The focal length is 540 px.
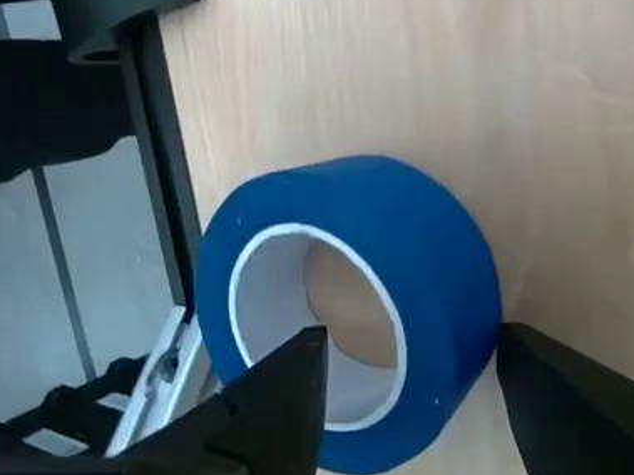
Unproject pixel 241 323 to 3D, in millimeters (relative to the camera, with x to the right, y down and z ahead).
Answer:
(-16, 19, 120)

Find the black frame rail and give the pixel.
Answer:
[168,166]

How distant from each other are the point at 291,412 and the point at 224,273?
1.92 inches

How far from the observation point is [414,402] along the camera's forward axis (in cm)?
9.5

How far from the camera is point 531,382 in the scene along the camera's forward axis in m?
0.09

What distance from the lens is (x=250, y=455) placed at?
0.06 m

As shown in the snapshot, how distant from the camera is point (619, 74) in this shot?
7.8 cm

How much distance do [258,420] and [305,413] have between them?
0.66 inches

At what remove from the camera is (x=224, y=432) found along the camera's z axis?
0.06 meters

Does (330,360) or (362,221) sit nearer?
(362,221)

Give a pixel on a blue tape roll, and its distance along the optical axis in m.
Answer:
[352,310], 0.124 m

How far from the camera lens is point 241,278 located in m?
0.12

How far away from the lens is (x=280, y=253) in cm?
11.9

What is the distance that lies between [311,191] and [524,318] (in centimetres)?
4.6

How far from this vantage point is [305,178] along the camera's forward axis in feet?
0.32

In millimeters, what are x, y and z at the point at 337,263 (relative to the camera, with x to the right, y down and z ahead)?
(5, 6, 124)

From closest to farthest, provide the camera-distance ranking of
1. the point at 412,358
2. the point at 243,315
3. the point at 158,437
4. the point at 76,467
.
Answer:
the point at 76,467 < the point at 158,437 < the point at 412,358 < the point at 243,315
